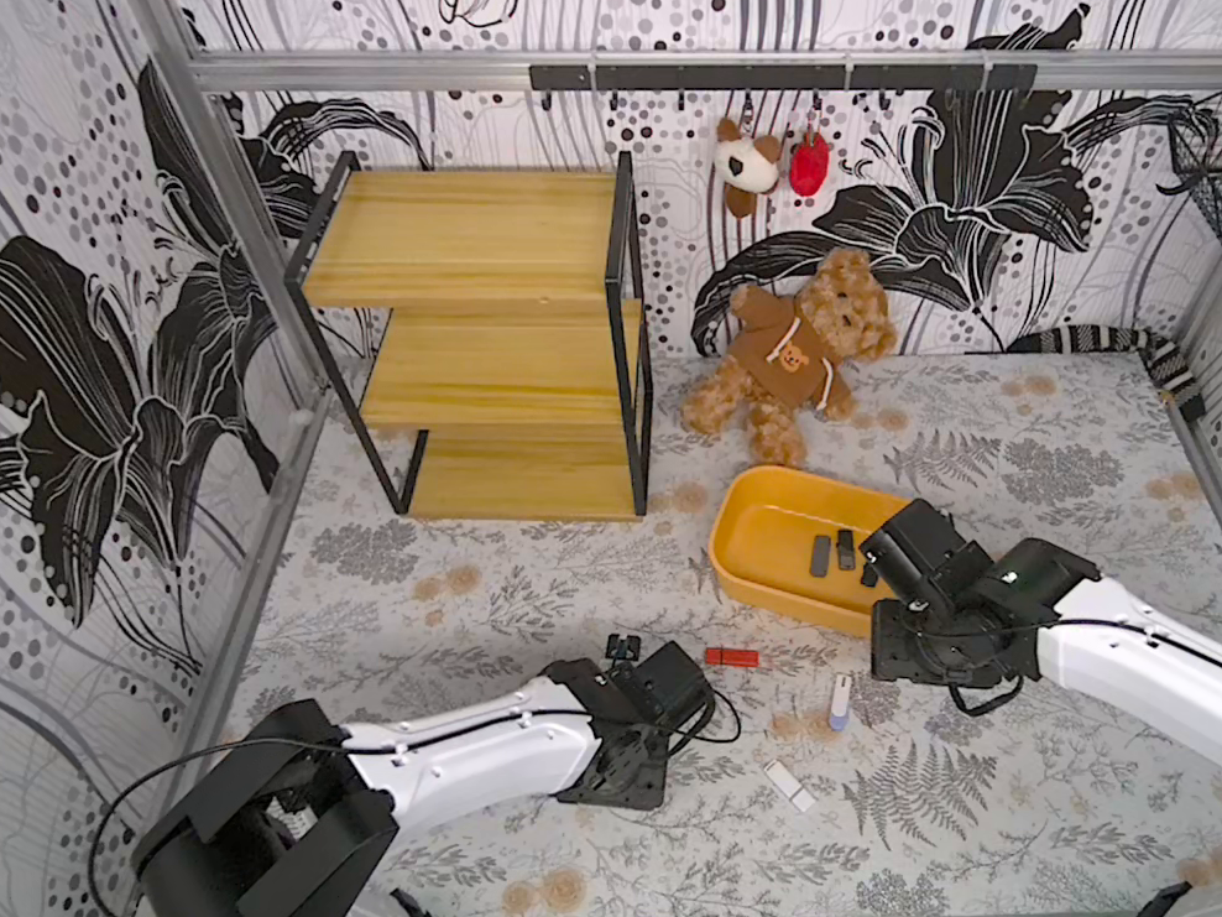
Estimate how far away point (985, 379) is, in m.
1.218
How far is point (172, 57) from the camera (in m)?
0.906
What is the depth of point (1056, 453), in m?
1.137
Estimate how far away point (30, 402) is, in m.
0.749
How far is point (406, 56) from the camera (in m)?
0.943
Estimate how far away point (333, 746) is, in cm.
47.9
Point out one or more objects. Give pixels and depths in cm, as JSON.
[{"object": "wooden shelf black frame", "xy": [482, 332], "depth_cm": 103.9}, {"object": "hanging plush dog toy", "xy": [750, 167], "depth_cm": 96.3}, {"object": "striped black white plush tail", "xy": [1157, 350], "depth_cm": 123.4}, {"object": "hanging red plush toy", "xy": [810, 160], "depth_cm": 95.9}, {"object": "black hook rail", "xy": [541, 76], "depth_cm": 92.0}, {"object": "brown teddy bear", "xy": [795, 355], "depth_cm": 112.2}]
